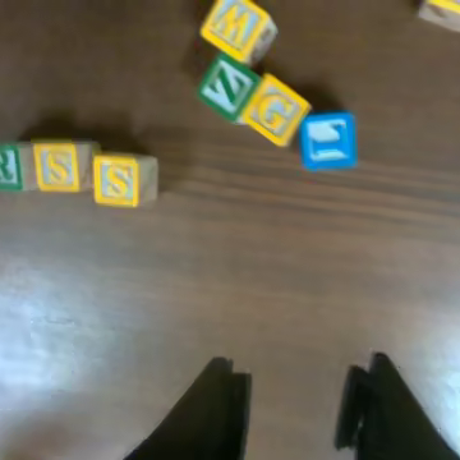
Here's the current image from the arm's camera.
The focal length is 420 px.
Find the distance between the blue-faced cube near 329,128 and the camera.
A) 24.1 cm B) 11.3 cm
A) 24.1 cm
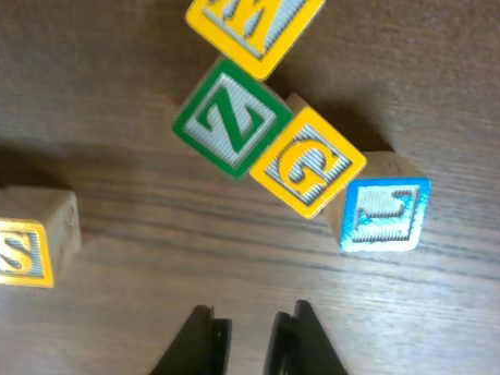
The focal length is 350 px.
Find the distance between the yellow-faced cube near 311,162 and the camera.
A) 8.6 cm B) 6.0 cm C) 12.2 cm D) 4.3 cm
C) 12.2 cm
